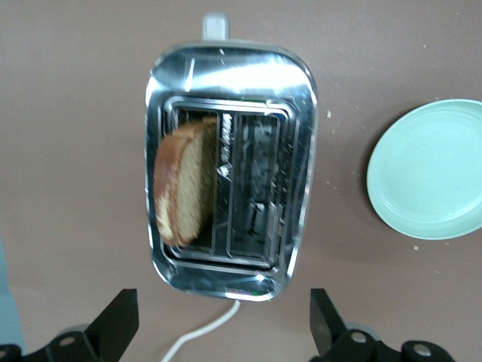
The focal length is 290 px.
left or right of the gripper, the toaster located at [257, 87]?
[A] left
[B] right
[B] right

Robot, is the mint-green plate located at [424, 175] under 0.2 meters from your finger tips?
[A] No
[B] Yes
[A] No

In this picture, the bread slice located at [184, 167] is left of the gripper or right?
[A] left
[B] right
[A] left

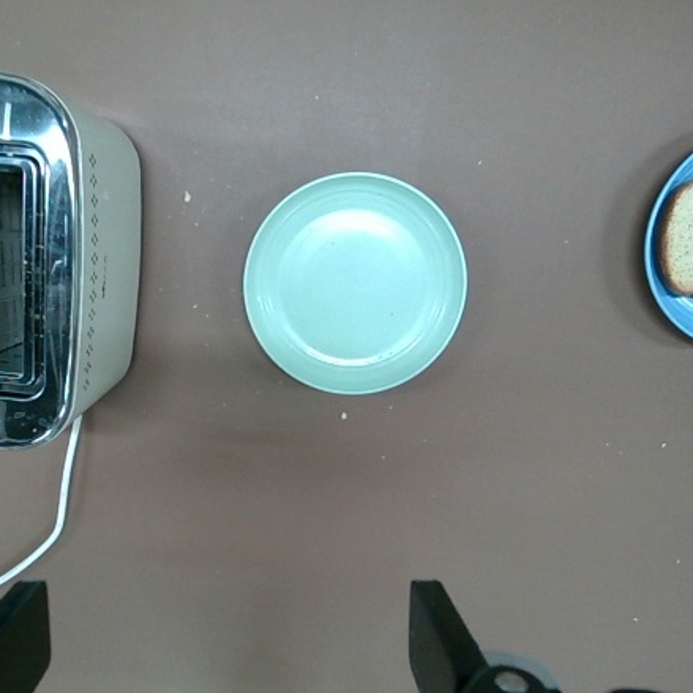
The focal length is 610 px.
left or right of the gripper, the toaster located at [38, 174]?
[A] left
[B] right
[A] left

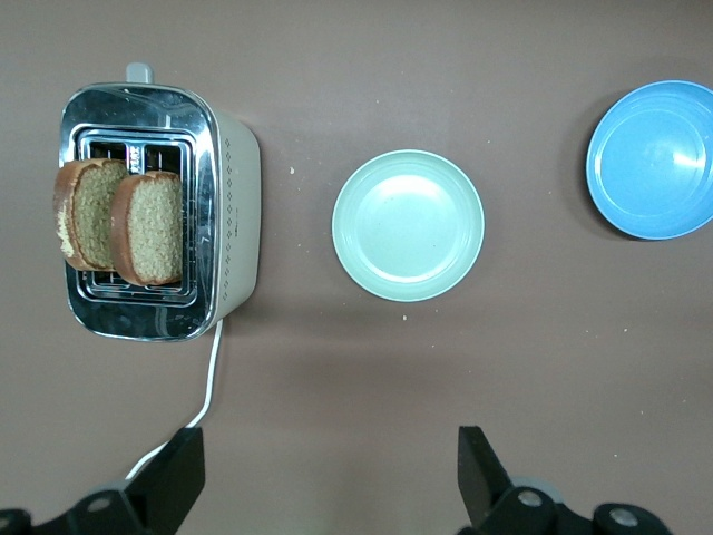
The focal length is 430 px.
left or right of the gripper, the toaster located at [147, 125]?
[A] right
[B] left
[B] left

